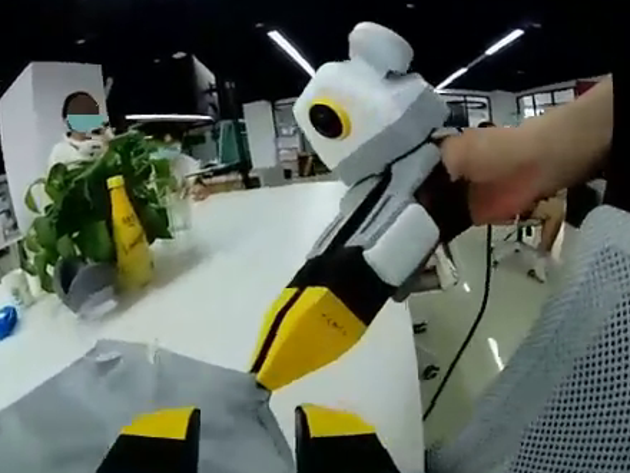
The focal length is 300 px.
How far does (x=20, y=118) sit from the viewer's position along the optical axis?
1.936 m

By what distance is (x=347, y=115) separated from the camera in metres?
0.149

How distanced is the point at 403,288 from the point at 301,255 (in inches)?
17.42

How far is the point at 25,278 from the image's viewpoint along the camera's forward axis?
16.64 inches

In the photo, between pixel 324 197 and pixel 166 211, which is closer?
pixel 166 211

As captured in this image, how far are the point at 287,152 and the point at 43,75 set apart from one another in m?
5.465

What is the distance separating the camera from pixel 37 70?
5.950 ft

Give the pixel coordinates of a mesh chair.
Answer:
(570, 380)

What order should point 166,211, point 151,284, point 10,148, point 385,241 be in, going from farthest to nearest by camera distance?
point 10,148, point 166,211, point 151,284, point 385,241

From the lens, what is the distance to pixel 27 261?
0.409 metres

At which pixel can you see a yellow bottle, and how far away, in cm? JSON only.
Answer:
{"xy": [126, 230], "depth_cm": 45.1}

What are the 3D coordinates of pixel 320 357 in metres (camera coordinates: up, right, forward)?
(-0.050, 0.003, 0.119)

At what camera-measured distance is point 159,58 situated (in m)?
3.208

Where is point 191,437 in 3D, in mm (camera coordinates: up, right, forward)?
(-65, -38, 76)

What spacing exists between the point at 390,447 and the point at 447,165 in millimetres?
189

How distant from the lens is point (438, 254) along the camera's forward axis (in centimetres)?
96.6

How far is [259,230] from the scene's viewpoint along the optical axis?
2.556 ft

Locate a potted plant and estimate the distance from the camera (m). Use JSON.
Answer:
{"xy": [83, 208], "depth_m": 0.417}

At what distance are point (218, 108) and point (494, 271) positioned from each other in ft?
7.883

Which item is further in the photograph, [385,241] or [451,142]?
[451,142]
